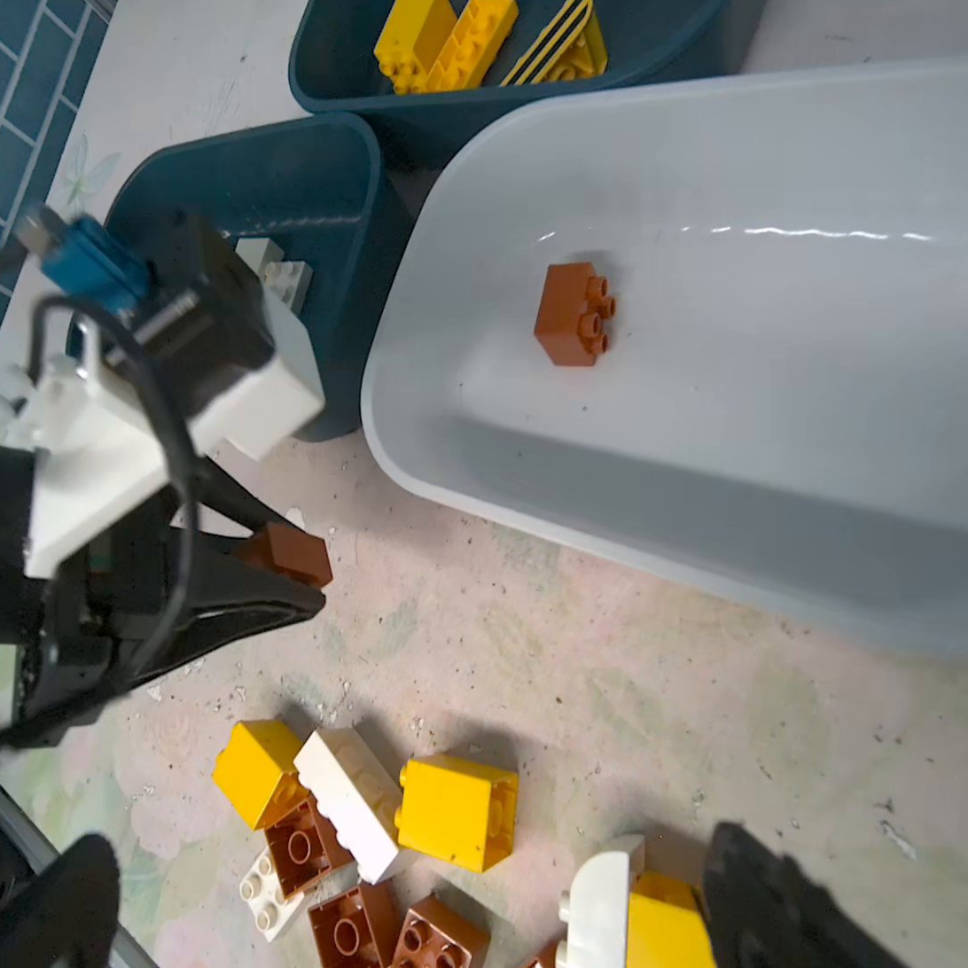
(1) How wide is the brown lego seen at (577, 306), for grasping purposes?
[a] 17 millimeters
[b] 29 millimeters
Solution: [b] 29 millimeters
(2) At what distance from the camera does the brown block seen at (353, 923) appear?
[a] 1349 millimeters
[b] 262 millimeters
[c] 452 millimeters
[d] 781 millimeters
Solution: [b] 262 millimeters
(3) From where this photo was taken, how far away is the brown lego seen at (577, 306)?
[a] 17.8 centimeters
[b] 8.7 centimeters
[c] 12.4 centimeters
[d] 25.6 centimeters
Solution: [d] 25.6 centimeters
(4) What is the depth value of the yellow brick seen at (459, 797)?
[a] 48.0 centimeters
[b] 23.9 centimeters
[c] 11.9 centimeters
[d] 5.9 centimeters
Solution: [b] 23.9 centimeters
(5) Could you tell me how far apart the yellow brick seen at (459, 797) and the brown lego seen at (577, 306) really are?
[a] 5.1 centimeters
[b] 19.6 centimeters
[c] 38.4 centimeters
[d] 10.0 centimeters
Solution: [b] 19.6 centimeters
